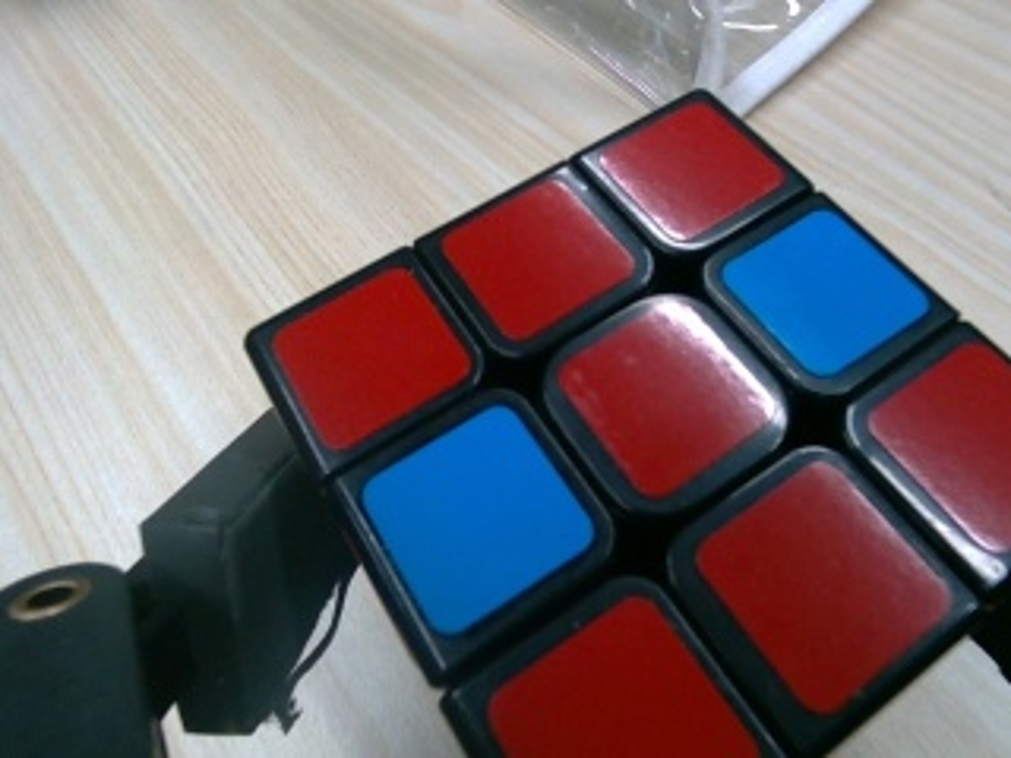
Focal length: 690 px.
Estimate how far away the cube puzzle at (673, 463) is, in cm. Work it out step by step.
Real span ≈ 5.9 cm
Edge pixels: (397, 619), (950, 308)
Span in the image = √((950 - 397)² + (619 - 308)²) = 634 px
Distance from the camera = focal length × real span / span in the image = 690 × 5.9 / 634 = 6.4 cm
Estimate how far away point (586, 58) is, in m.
0.204
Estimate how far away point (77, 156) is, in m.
0.193
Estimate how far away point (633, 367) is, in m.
0.065
